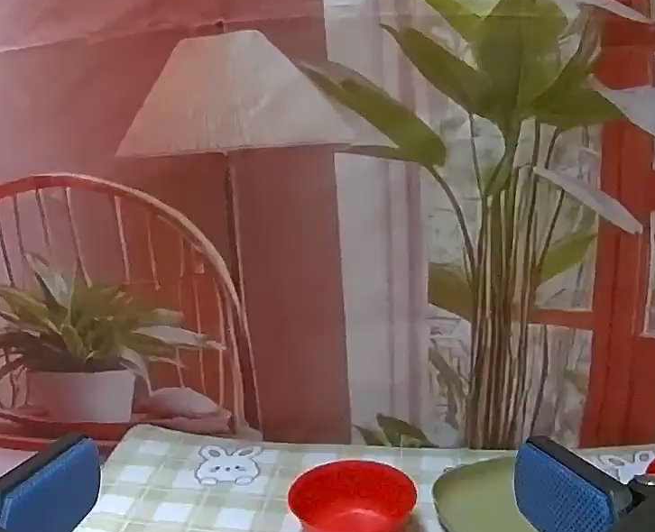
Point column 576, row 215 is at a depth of 0.64 m.
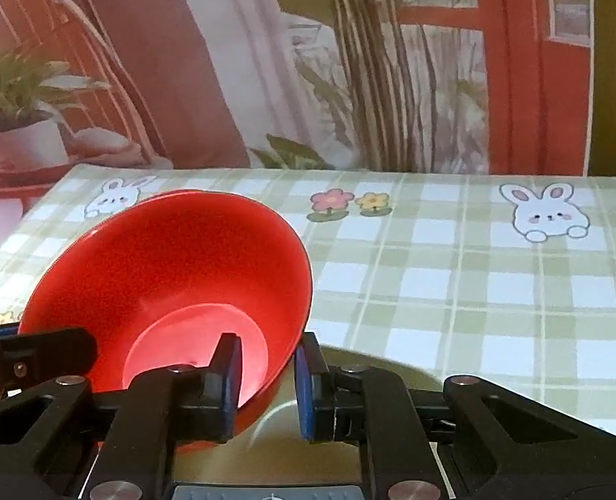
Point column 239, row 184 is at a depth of 0.55 m.
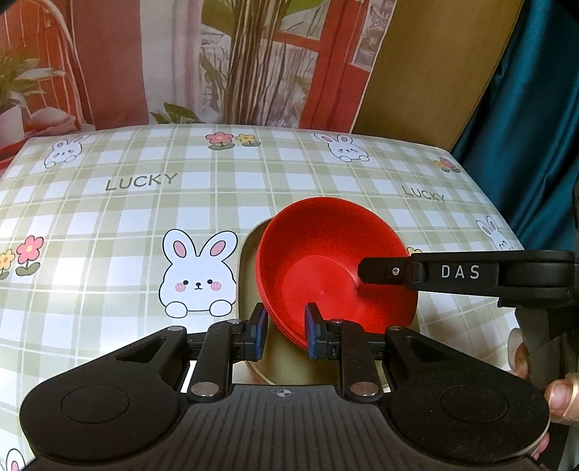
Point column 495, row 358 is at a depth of 0.21 m.
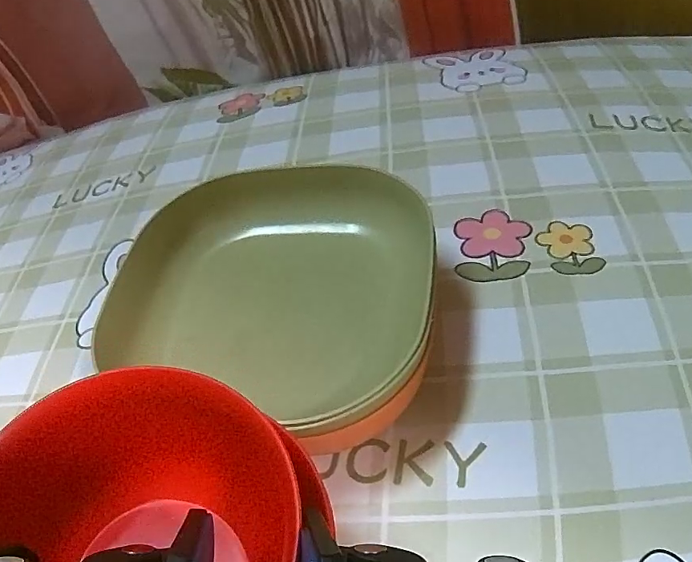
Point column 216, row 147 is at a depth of 0.46 m.
